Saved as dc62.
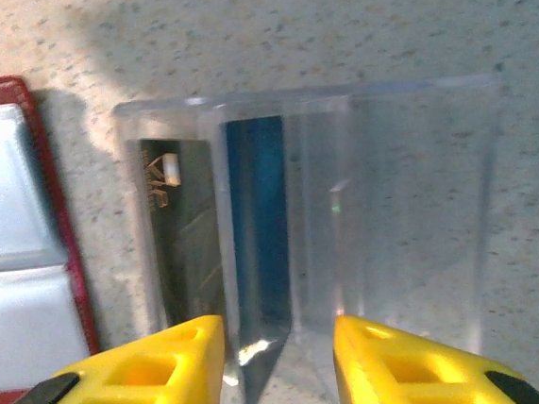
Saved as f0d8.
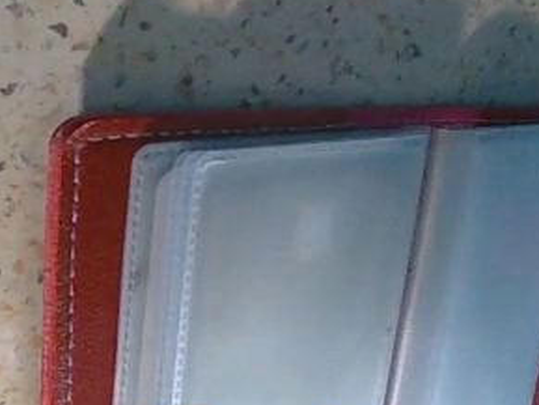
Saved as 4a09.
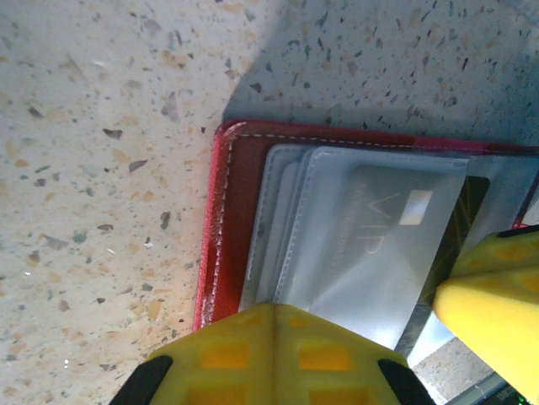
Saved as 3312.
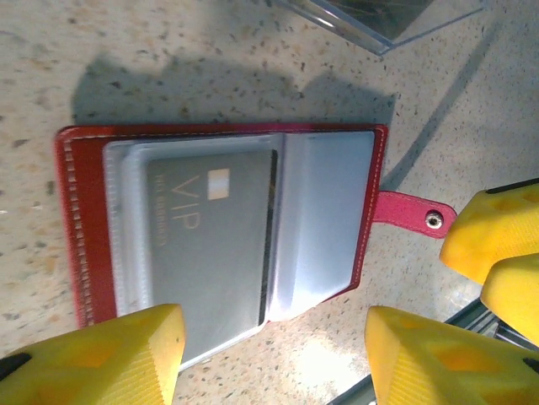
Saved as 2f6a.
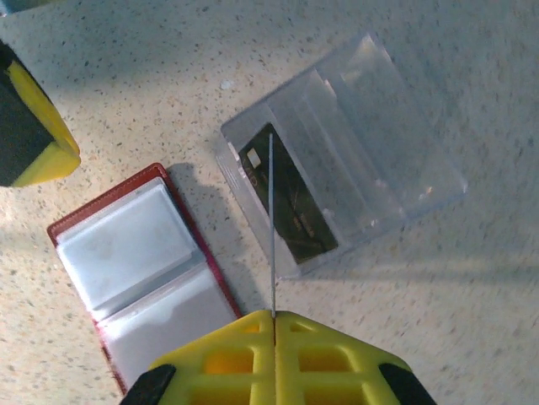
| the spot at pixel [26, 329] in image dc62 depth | 17 cm. |
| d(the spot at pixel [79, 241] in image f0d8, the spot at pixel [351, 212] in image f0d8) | 5 cm. |
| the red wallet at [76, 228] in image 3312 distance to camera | 10 cm. |
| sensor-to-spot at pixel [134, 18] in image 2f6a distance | 26 cm. |
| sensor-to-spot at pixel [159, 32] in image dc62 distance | 14 cm. |
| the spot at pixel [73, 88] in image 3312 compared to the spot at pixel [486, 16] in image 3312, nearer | The spot at pixel [73, 88] in image 3312. |
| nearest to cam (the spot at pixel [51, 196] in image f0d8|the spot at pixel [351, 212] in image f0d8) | The spot at pixel [51, 196] in image f0d8. |
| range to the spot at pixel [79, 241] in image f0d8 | 11 cm. |
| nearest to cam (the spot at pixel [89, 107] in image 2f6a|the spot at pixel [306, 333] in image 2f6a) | The spot at pixel [306, 333] in image 2f6a. |
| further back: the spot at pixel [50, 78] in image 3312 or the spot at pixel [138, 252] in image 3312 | The spot at pixel [138, 252] in image 3312. |
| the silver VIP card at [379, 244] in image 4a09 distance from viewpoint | 9 cm. |
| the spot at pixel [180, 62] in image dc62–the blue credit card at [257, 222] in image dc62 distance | 7 cm. |
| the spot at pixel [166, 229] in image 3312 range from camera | 11 cm. |
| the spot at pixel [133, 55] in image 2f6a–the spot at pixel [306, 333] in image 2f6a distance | 26 cm. |
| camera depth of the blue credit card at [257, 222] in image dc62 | 13 cm. |
